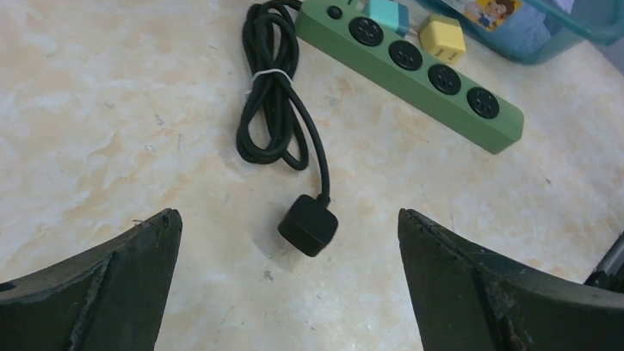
Interpolating halfway from the yellow plug at [441, 32] toward the green power strip at [334, 26], is the new point to the right or left of where you started?
Left.
Suppose the green power strip at [334, 26] was the goal and the gripper had been traveling to the right as the camera sees it. Has it overshot or stopped short?
Stopped short.
Suppose a hand presses on the camera-view right side of the yellow plug at [441, 32] and shoves it sideways; will the yellow plug at [441, 32] go away from the gripper or toward the gripper?
Toward the gripper.
